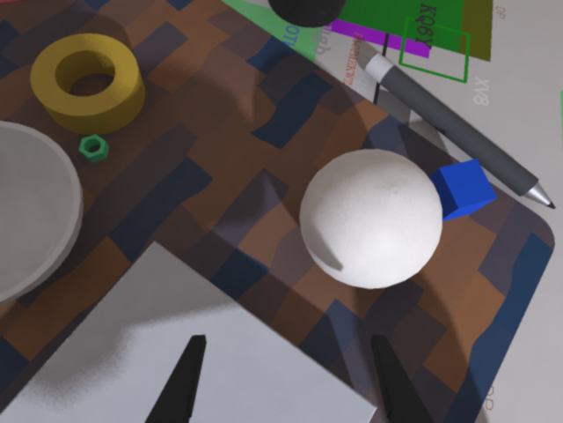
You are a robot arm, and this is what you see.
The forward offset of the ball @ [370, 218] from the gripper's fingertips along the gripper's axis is 3.5 cm.
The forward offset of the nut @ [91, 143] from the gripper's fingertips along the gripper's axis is 10.9 cm.
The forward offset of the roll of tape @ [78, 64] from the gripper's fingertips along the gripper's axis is 14.4 cm.
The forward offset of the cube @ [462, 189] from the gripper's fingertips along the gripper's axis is 8.9 cm.
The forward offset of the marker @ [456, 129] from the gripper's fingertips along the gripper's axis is 13.5 cm.
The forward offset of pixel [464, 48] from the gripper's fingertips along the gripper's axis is 20.9 cm.
